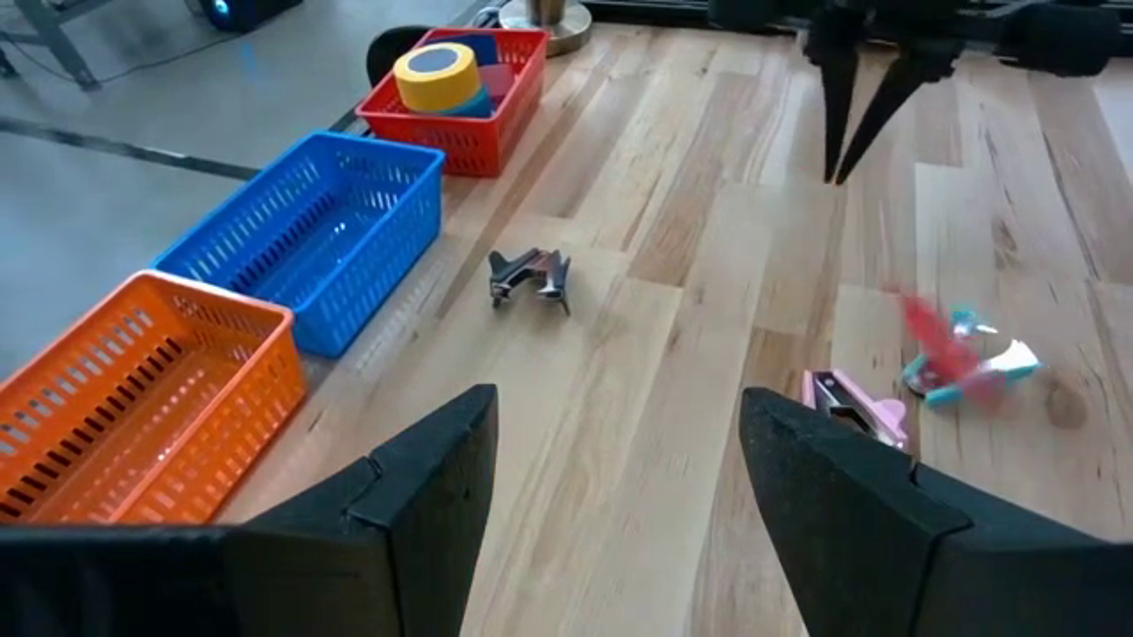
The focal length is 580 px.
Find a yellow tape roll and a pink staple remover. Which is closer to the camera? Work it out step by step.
Yellow tape roll: at (434, 69), depth ≈ 41.3 cm
Pink staple remover: at (836, 397), depth ≈ 28.1 cm
Comparison: 28.1 < 41.3
Closer: pink staple remover
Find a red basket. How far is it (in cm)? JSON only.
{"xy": [473, 140], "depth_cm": 42.1}
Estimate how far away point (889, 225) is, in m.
0.379
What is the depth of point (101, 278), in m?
1.781
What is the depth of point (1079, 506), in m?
0.251
